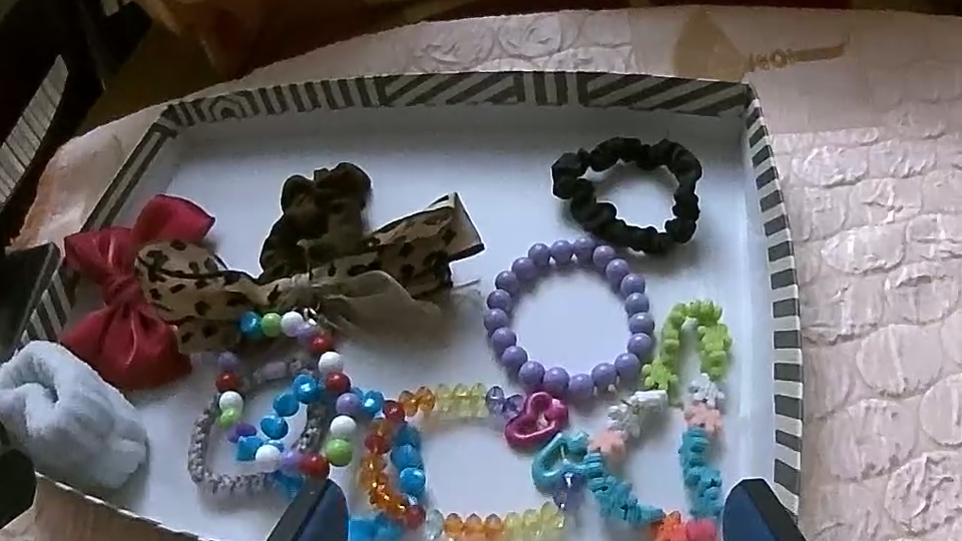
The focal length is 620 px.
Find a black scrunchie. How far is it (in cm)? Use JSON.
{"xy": [595, 216], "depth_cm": 24.8}
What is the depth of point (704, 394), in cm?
20.9
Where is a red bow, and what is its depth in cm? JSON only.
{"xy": [127, 343], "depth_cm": 23.8}
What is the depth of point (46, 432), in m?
0.178
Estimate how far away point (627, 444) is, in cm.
20.4
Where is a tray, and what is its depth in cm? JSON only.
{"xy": [483, 139], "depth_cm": 28.9}
